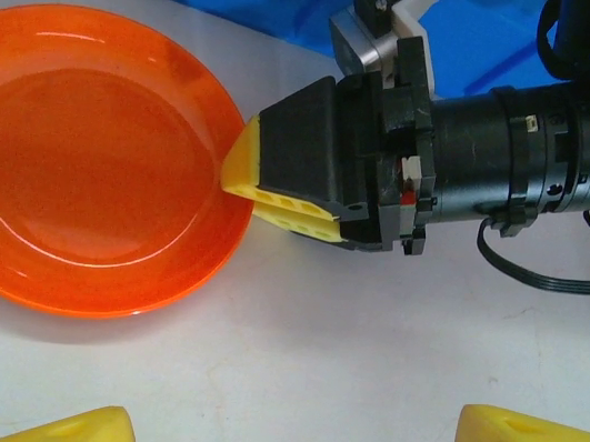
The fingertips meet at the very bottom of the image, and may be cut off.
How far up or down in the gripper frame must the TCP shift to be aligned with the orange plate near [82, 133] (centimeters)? Up 3.9cm.
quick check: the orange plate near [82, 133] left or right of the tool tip Left.
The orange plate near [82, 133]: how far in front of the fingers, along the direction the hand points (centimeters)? 14.3cm.
